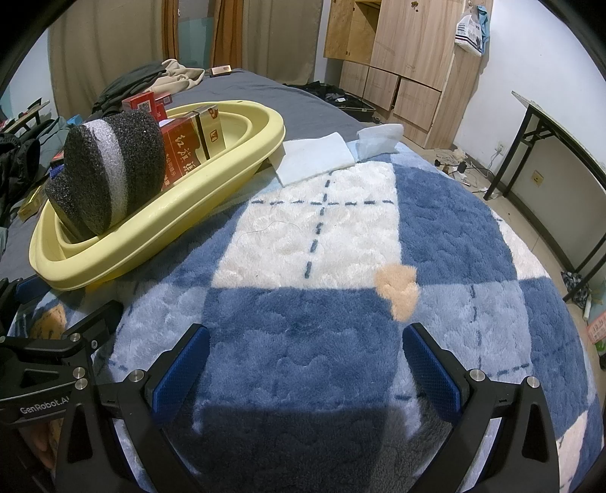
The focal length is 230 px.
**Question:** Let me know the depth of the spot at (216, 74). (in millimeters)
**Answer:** about 517 mm

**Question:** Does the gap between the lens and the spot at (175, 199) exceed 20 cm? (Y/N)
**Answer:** N

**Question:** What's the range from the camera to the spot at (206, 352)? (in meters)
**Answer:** about 0.102 m

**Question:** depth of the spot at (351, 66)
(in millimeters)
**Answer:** about 1781 mm

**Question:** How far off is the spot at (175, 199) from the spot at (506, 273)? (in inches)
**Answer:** about 7.6 in

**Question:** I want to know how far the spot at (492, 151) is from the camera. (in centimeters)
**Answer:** about 136.6 cm

